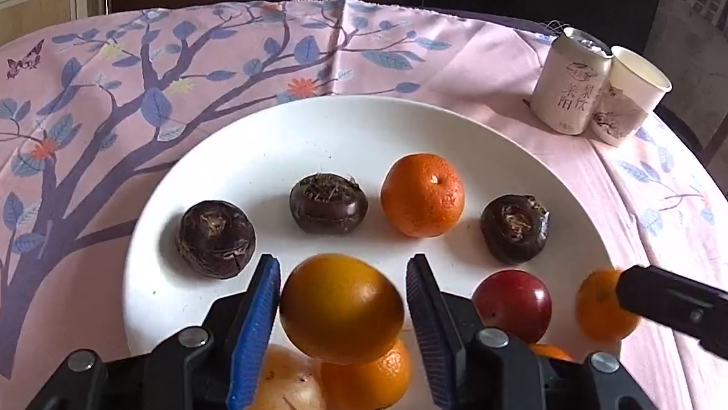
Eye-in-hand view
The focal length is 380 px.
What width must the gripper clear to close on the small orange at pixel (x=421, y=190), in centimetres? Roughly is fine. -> 5 cm
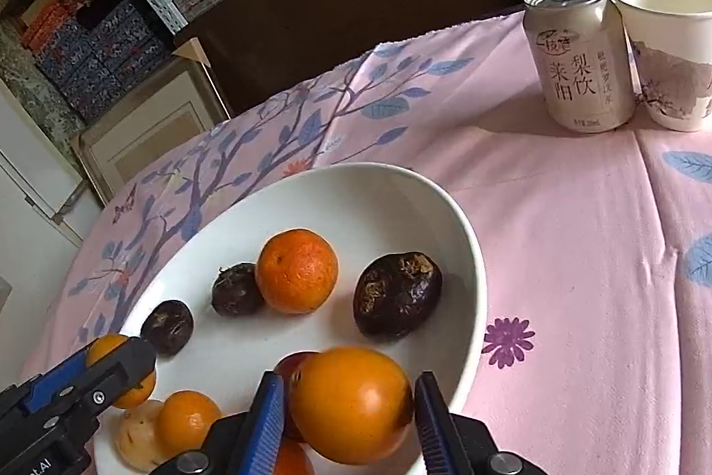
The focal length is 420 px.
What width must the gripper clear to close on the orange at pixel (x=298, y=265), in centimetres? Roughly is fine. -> 4 cm
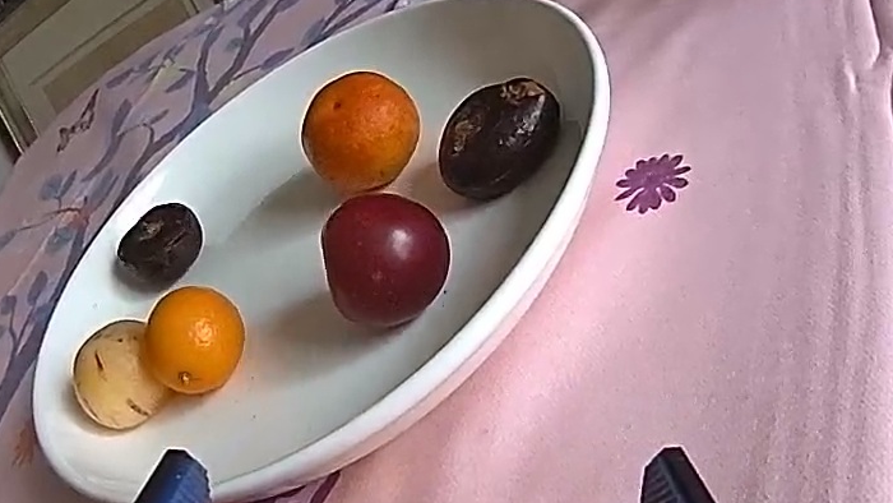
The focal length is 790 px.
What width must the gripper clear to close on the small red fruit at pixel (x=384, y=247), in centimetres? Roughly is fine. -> 4 cm
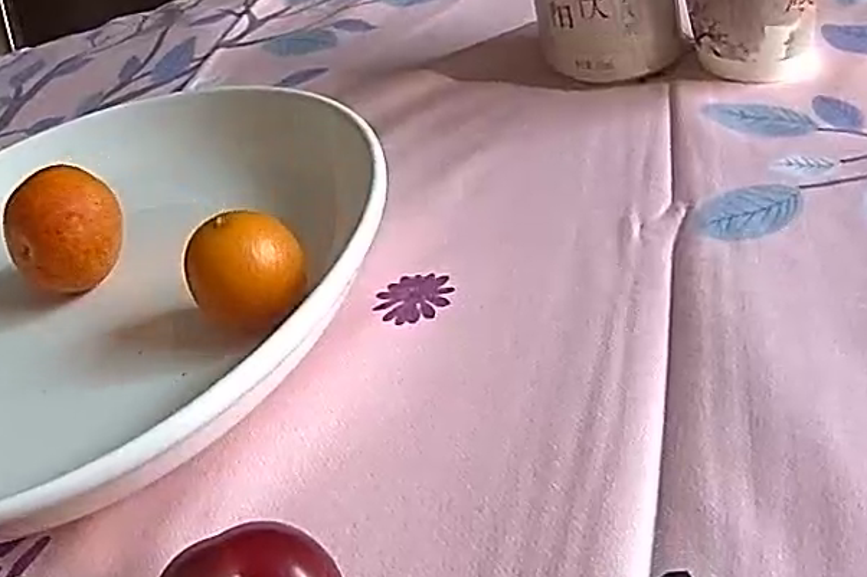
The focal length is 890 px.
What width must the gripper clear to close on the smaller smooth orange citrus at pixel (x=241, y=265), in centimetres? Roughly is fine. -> 4 cm
